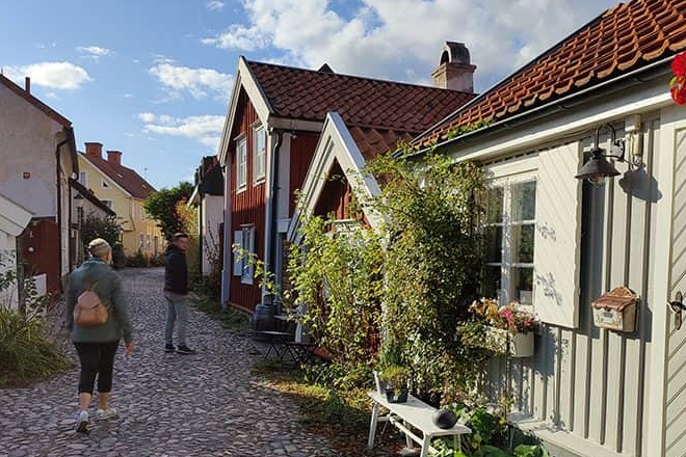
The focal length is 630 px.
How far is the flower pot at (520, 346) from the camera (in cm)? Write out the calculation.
Edges: (522, 332), (522, 358)
Real size: about 20.2 cm
Size in pixels = 358 - 332 = 26 px
Depth = focal length * real size / size in pixels = 630 * 20.2 / 26 = 489.5 cm
